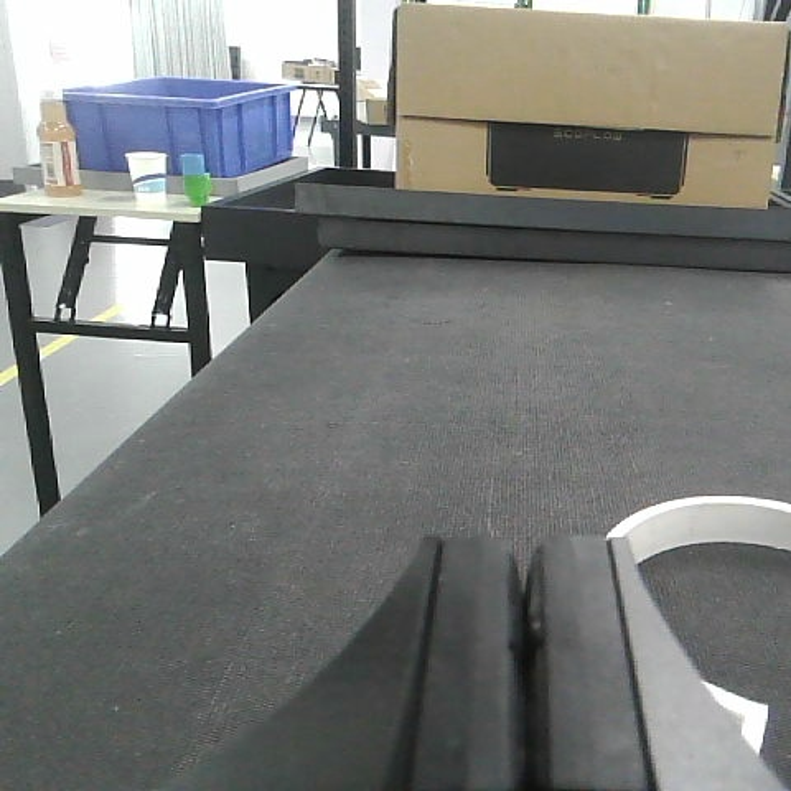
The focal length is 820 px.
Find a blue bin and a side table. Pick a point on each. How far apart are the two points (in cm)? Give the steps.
Blue bin: at (172, 126), depth ≈ 148.9 cm
Side table: at (81, 203), depth ≈ 141.7 cm
Offset across the image ≈ 19.9 cm
Depth offset = 148.9 − 141.7 = 7.2 cm
Total distance = √(offset across the image² + depth offset²) = √(19.9² + 7.2²) = 21.2 cm
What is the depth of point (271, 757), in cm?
6.6
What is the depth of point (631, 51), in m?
0.948
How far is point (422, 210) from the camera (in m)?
0.974
